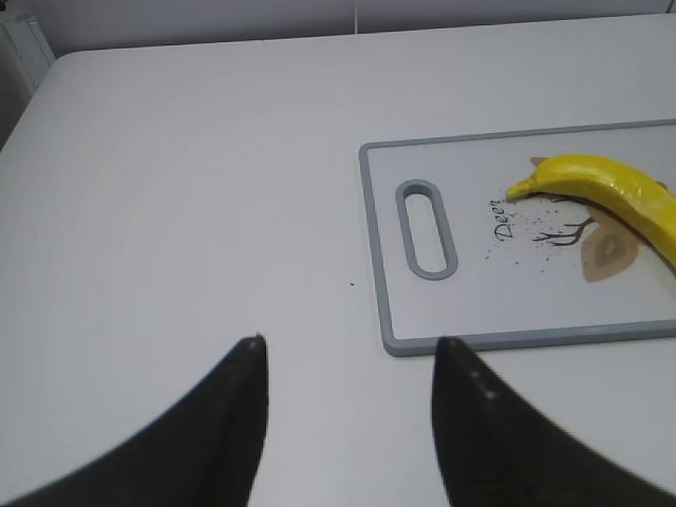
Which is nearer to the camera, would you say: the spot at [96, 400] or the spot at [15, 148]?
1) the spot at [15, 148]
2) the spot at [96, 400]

2

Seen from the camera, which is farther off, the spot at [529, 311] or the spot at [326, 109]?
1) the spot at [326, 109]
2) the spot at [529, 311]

1

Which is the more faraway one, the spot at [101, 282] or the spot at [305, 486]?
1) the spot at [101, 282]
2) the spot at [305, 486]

1

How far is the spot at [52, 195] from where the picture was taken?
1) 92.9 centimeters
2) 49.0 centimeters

2

